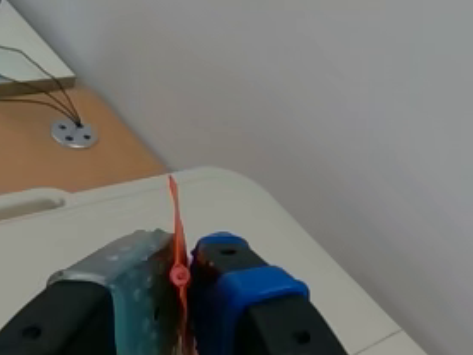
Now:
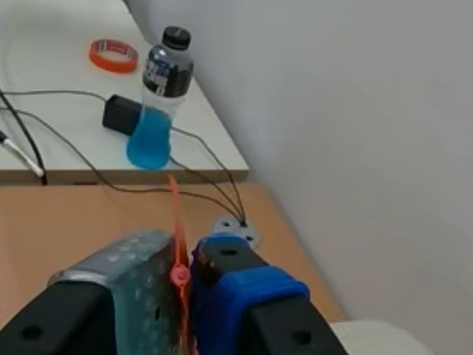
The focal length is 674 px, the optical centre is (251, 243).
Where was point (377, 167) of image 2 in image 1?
[193, 48]
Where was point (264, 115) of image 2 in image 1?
[81, 20]
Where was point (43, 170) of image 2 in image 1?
out of view
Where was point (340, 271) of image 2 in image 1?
[176, 152]
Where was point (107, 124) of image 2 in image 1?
out of view
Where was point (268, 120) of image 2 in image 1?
[85, 24]
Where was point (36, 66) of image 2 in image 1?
out of view
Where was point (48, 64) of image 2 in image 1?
out of view
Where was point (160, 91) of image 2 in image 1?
out of view
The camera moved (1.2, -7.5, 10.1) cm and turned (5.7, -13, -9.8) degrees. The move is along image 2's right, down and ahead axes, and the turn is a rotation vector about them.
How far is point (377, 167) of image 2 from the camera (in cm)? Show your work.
Same point in image 1: (193, 48)
Lens distortion: small
Corrected for the turn = (193, 48) rotated by (-5.7, 13, 9.8) degrees = (374, 123)
Disparity in y = 123 - 167 = -44 px
Pixels from centre = 123 - 243 = -120 px
Depth = (focal length * move down - pixels from centre * move ahead) / disparity = (674 * (-7.5) - (-120) * 10.1) / (-44) = (-5055 - (-1212)) / (-44) = -3843 / (-44) = 87.3 cm
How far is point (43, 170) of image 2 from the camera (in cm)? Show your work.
Same point in image 1: out of view, so can't triangulate
Depth: about 97.7 cm
